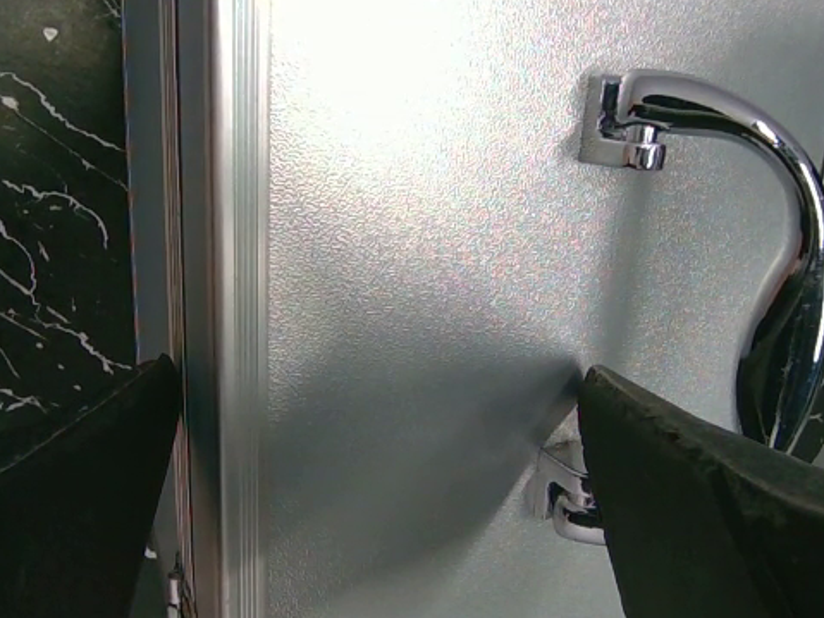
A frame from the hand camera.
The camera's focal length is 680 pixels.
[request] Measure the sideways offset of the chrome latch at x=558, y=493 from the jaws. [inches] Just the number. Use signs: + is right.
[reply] +1.7
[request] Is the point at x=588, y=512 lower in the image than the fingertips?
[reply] yes
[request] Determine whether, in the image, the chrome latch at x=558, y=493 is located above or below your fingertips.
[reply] below
